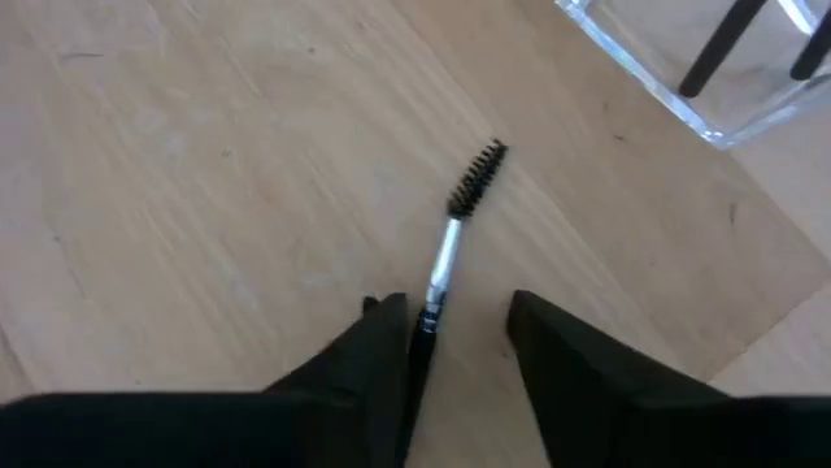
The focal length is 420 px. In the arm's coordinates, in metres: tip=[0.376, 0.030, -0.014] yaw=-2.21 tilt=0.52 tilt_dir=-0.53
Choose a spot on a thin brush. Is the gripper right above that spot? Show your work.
Thin brush: pixel (447, 241)
Where the gripper would land: (458, 307)
Offset right in the image ≈ -0.003 m
Offset up in the image ≈ 0.016 m
Image right, in the arm's axes = (cos(yaw), sin(yaw)) = (cos(-2.21), sin(-2.21)) = (-0.597, -0.803)
Image up, in the arm's axes = (-sin(yaw), cos(yaw)) = (0.803, -0.597)
Move = offset right × image right + offset up × image up = -0.003 × (-0.597, -0.803) + 0.016 × (0.803, -0.597) = (0.015, -0.007) m
New position = tip + move = (0.376, 0.030) + (0.015, -0.007) = (0.391, 0.023) m
Length of the move = √(0.015² + (-0.007)²) = 0.017 m
Lined up (within 0.02 m)? 0.017 < 0.02, so yes
